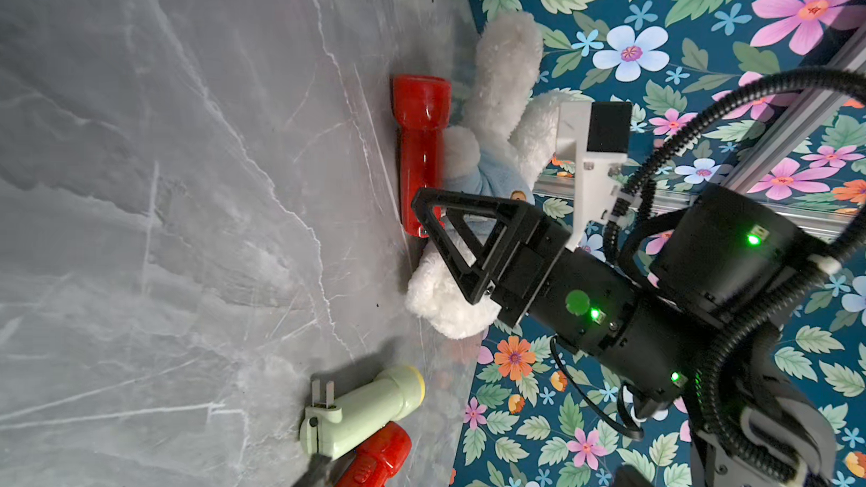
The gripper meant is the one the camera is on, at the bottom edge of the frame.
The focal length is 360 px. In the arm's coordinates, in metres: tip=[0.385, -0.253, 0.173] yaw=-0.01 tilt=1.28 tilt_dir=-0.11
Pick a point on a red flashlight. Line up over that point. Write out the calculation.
Red flashlight: at (422, 94)
Spot straight below the gripper: (82, 356)
Gap right in the picture ~ 0.222 m
Gap up in the picture ~ 0.058 m
Picture right, in the arm's axes = (cos(yaw), sin(yaw)) = (cos(-0.01), sin(-0.01)) = (1.000, -0.010)
Picture up, in the arm's axes = (-sin(yaw), cos(yaw)) = (0.010, 1.000)
Move = gap right * picture right + gap up * picture up = 0.222 * (1.000, -0.010) + 0.058 * (0.010, 1.000) = (0.223, 0.056) m
Target = tip + move = (0.385, -0.253) + (0.223, 0.056) = (0.608, -0.197) m
Distance to move = sqrt(0.223**2 + 0.056**2) = 0.230 m
Lined up already (within 0.02 m)? 0.230 >= 0.02, so no
